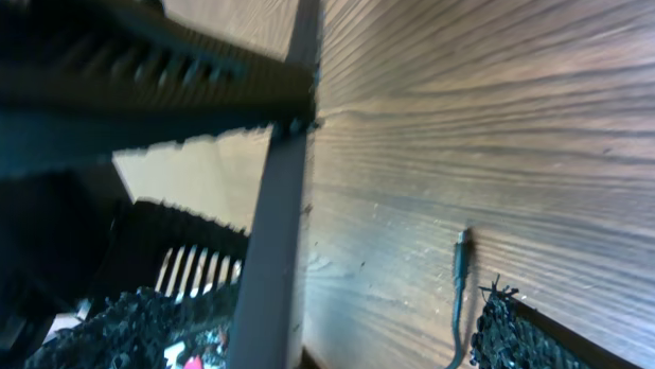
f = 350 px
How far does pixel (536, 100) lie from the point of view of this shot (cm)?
Approx. 15.1 centimetres.
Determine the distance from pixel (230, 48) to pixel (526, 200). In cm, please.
Approx. 15.4 centimetres.
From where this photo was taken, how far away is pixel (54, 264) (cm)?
Approx. 11.1 centimetres.
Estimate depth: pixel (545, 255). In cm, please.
Approx. 16.3 centimetres.
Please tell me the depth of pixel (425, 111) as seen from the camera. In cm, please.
Approx. 21.2 centimetres.
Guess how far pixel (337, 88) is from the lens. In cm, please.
Approx. 29.6 centimetres.
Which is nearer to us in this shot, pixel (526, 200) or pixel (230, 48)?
Pixel (230, 48).
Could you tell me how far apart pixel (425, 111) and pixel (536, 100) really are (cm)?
Approx. 6.9 centimetres.
